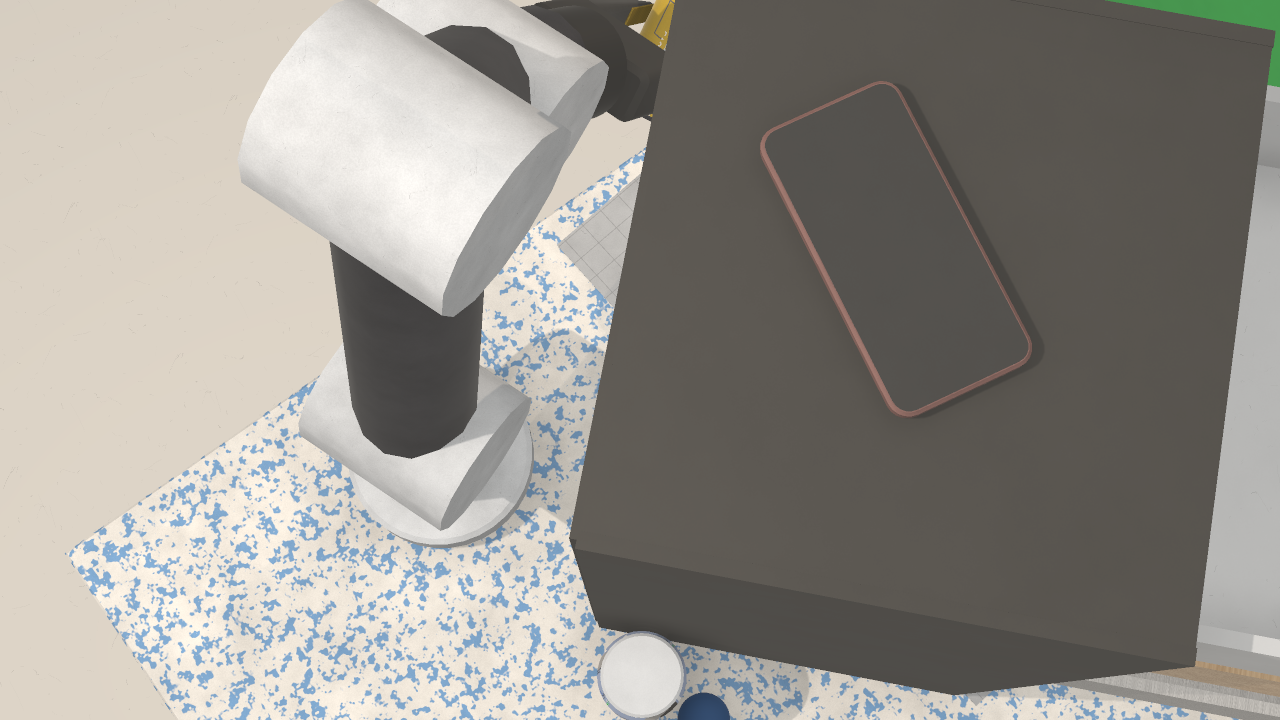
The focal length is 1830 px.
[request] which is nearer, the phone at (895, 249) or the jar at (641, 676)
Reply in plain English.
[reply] Pretty sure it's the phone.
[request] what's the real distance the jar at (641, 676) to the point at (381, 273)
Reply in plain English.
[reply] About 19.2 inches apart.
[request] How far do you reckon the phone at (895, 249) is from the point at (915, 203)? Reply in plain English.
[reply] Approximately 0.9 inches.
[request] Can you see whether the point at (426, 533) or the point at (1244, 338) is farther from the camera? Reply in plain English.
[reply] The more distant is the point at (426, 533).
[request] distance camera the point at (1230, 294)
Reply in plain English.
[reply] 33.2 inches.
